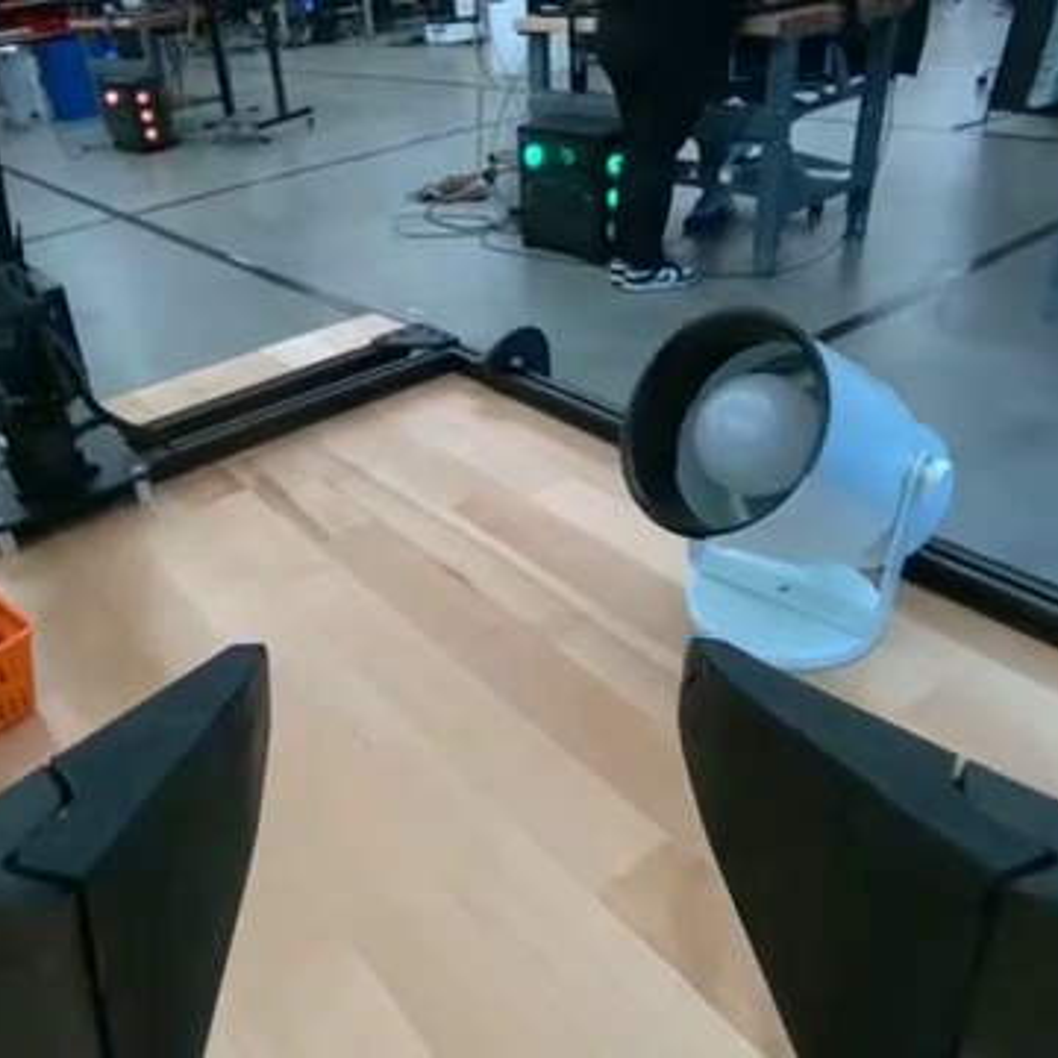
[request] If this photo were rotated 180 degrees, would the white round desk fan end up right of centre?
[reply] no
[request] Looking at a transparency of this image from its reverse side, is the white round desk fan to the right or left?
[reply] left
